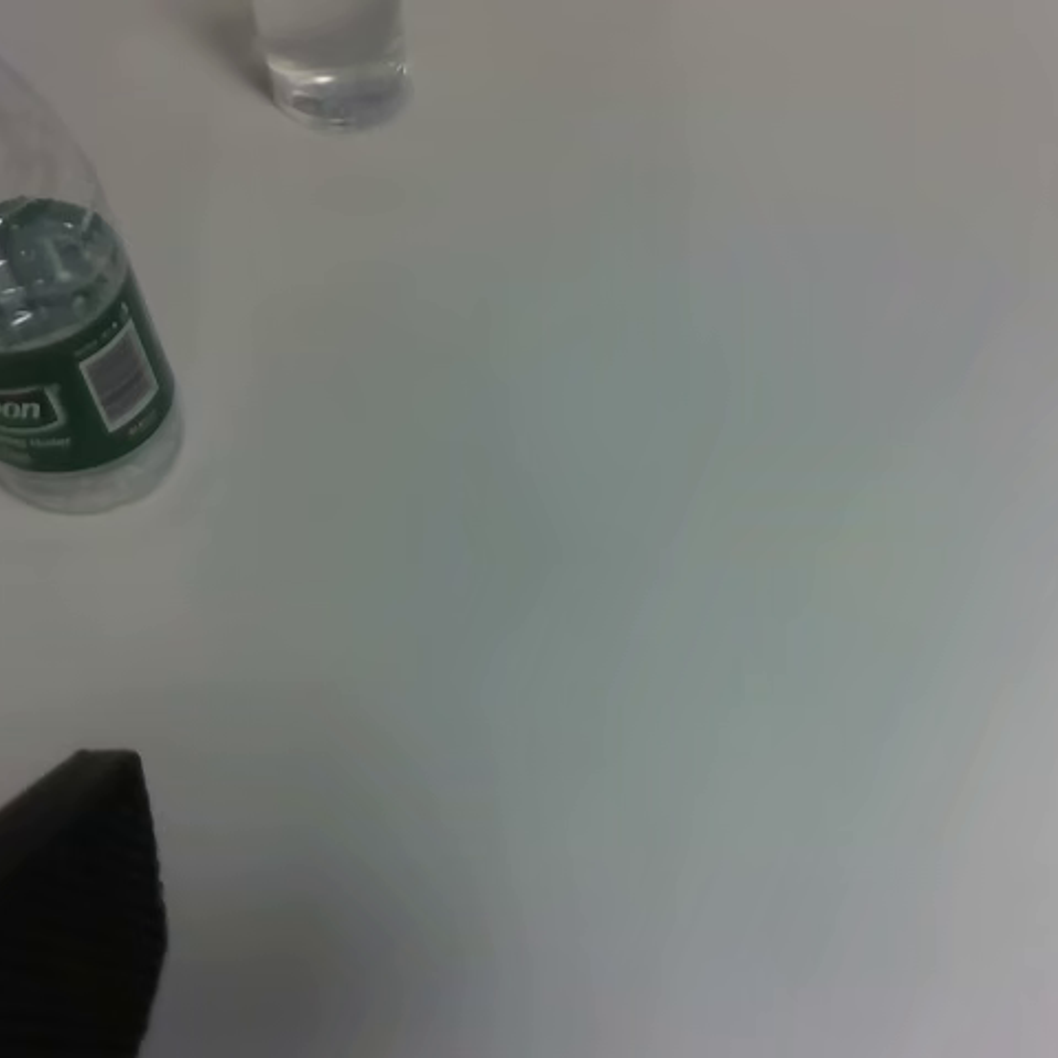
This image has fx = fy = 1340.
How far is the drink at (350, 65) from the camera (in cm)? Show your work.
Real span ≈ 5.1 cm
Endpoints: (270, 65), (404, 65)
Apparent span = 404 - 270 = 134 px
Depth = focal length * real span / apparent span = 1340 * 5.1 / 134 = 51.0 cm
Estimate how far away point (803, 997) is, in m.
0.342
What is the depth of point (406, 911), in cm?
34.6
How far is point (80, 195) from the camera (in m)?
0.345
